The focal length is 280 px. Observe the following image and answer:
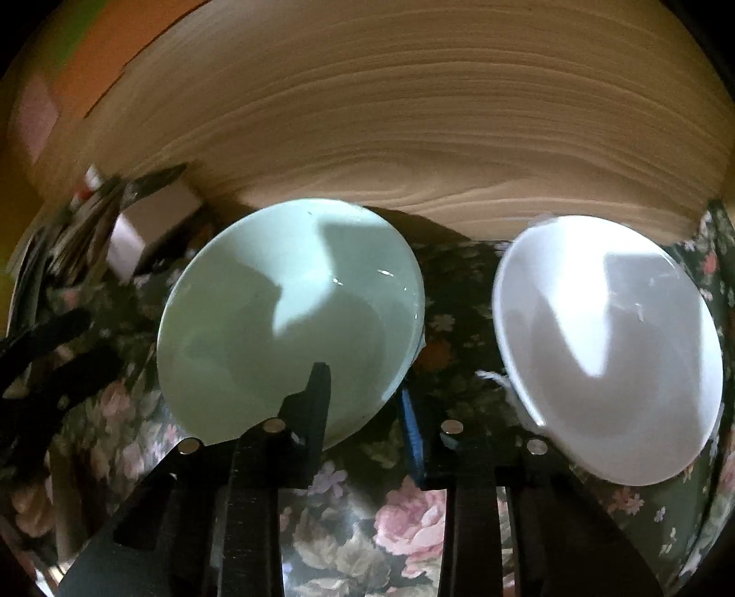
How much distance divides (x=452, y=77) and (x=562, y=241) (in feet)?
0.34

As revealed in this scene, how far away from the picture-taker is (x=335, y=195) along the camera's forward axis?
18.2 centimetres

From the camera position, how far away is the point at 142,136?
145mm

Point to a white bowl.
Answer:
(606, 348)

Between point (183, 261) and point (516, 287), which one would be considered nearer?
point (516, 287)

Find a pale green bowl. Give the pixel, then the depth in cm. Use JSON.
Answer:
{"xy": [285, 312], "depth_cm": 17.0}

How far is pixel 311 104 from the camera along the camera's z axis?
12.8 cm

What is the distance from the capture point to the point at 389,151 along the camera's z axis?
0.15 meters

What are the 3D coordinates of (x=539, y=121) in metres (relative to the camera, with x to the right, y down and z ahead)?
(0.097, -0.098, 0.106)

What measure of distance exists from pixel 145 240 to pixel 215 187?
2.79 inches

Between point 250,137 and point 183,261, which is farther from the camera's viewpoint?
point 183,261

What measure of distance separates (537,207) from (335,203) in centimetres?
13.0

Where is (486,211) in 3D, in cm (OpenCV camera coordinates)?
(8.3, -6.1, 16.6)

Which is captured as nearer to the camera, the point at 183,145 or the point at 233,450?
the point at 233,450

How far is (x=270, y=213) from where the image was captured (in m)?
0.16

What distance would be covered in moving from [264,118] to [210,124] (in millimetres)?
43

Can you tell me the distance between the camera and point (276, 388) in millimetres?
150

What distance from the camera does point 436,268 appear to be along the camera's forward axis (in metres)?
0.18

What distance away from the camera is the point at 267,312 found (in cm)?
17.1
